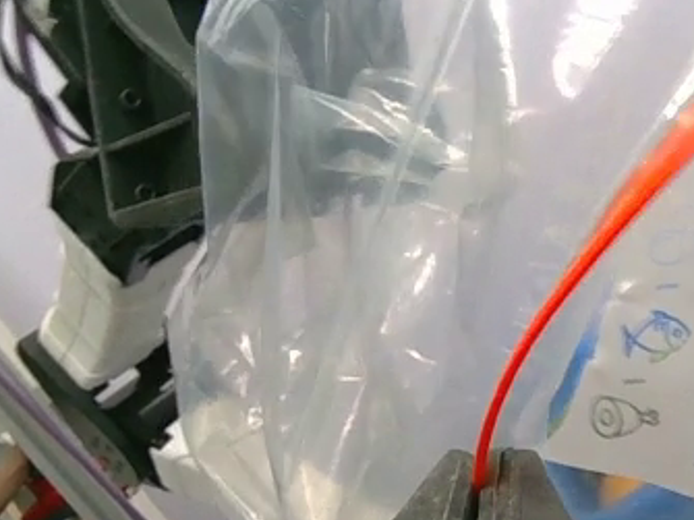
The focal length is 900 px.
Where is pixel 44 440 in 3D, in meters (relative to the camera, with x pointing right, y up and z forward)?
(-0.240, -0.149, 0.780)

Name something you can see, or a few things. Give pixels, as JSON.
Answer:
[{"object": "zipper strip", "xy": [647, 187]}]

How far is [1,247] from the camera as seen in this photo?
2.743ft

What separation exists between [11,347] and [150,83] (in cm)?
57.5

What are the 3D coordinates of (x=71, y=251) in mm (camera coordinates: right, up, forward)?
(-147, 2, 537)

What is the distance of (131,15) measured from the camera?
295 mm

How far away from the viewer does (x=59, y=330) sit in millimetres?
618

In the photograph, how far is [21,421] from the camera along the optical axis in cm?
78.3

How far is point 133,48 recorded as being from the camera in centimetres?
30.4

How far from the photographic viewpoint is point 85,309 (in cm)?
57.5

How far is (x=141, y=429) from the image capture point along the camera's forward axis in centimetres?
64.1

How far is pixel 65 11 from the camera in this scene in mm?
385
